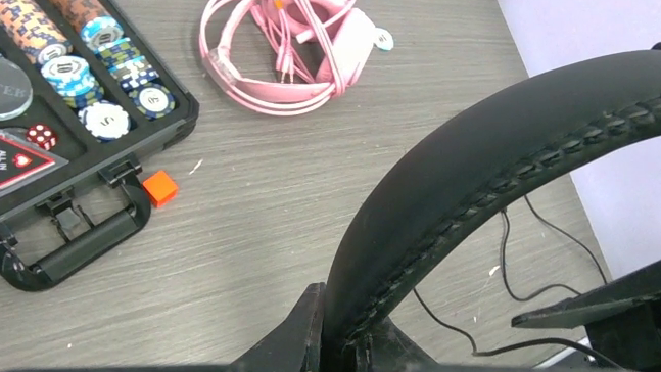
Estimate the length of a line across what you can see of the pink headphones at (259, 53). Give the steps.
True size ≈ 20.4 cm
Edge pixels: (200, 53), (370, 53)
Size in the image = 370 − 200 = 170 px
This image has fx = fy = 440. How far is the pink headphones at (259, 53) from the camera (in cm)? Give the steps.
Distance = focal length × true size ÷ size in the image = 440 × 20.4 ÷ 170 = 52.8 cm
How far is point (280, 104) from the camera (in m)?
0.519
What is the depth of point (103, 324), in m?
0.415
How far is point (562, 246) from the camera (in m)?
0.761
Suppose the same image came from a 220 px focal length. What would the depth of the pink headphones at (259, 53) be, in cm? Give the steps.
Distance = focal length × true size ÷ size in the image = 220 × 20.4 ÷ 170 = 26.4 cm
